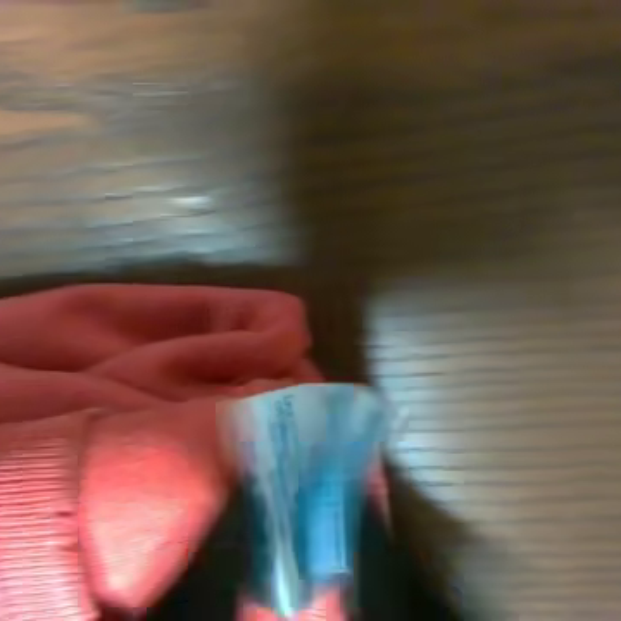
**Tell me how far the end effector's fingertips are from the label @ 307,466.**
0.6 inches from the fingertips.

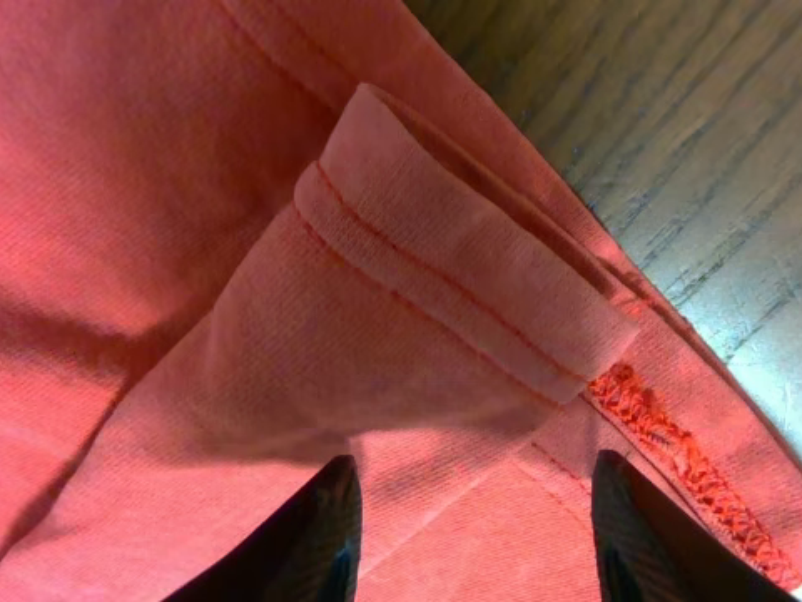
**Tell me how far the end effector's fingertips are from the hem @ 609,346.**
1.4 inches from the fingertips.

